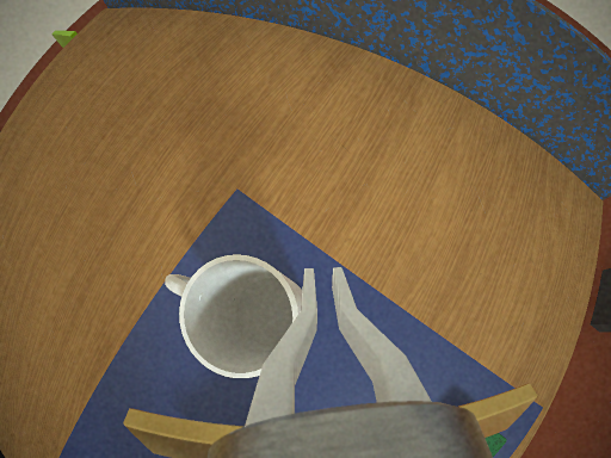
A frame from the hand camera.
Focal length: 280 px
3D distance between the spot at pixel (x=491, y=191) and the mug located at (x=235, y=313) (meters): 0.29
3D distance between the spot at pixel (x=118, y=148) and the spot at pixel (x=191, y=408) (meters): 0.33
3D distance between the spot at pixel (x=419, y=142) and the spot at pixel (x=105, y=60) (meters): 0.57
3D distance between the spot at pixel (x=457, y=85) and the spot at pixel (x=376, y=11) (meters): 0.14
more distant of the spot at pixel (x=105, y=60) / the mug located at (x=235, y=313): spot at pixel (x=105, y=60)
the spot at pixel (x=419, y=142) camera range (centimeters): 28
